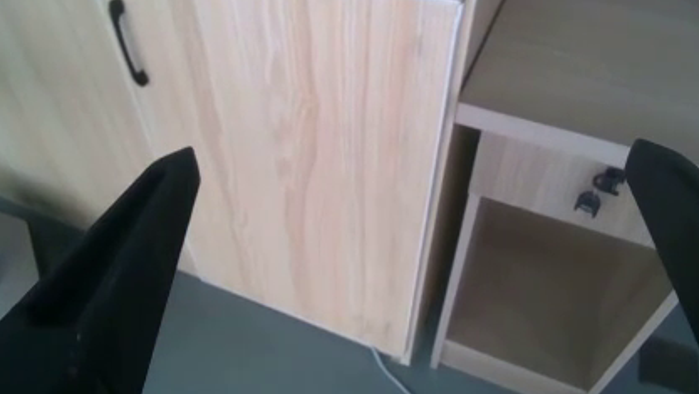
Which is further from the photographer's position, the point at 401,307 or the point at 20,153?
the point at 20,153

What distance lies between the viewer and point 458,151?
664 millimetres

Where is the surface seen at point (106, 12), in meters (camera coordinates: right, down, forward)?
(-0.293, -0.222, 0.666)

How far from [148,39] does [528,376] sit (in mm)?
811

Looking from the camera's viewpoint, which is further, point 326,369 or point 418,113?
point 326,369

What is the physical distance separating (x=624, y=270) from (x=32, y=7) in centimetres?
95.6

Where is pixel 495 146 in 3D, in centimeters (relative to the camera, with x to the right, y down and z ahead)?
(15.8, -5.3, 59.3)

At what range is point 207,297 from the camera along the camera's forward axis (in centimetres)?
115.7

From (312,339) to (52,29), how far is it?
0.706 meters

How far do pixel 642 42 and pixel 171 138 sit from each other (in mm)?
622

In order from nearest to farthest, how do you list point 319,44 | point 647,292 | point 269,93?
point 319,44
point 269,93
point 647,292

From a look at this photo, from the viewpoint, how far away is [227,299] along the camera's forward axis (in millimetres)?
1154

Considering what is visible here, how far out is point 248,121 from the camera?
0.706 meters

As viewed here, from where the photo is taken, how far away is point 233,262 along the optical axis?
992 mm

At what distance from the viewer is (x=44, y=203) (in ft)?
3.787

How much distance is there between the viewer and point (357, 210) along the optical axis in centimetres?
74.6

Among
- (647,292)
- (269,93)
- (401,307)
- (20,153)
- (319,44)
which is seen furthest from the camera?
(20,153)

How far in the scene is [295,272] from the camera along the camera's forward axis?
929 millimetres

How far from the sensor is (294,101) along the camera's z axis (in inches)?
25.46

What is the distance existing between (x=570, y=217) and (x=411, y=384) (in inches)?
22.14

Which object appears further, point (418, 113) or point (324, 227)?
point (324, 227)

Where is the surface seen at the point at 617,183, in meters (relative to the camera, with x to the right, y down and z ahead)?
(0.269, -0.012, 0.548)

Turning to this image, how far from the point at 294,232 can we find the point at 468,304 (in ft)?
1.263
